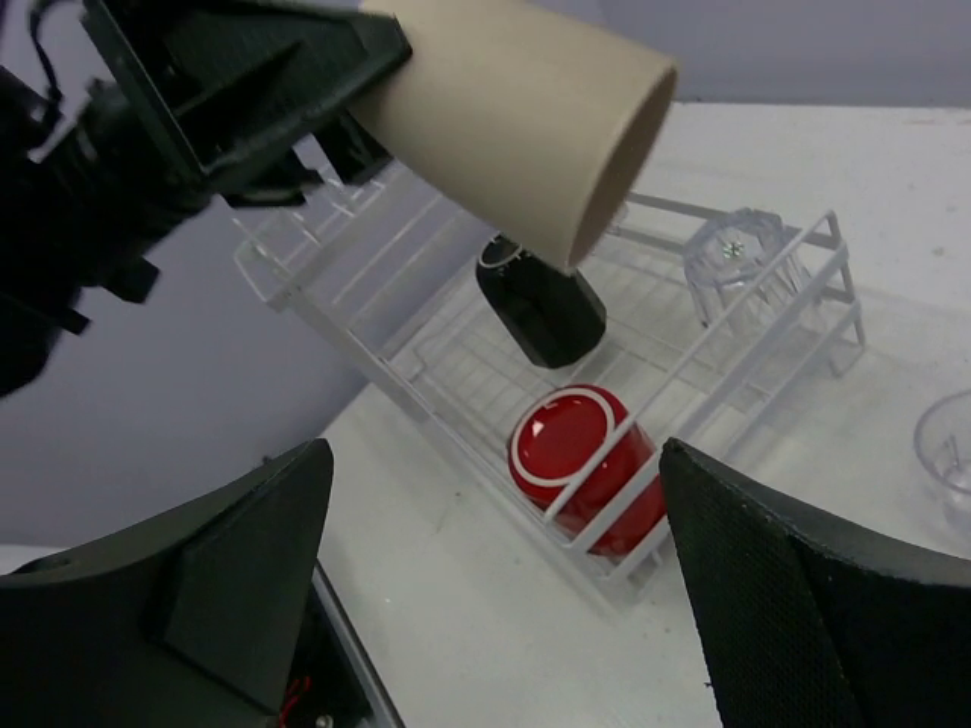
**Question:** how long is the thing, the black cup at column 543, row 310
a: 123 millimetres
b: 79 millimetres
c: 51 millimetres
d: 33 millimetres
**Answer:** a

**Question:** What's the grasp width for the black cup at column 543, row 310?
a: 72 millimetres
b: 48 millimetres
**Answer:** a

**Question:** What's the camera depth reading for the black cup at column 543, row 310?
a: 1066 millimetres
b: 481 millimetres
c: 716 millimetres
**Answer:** b

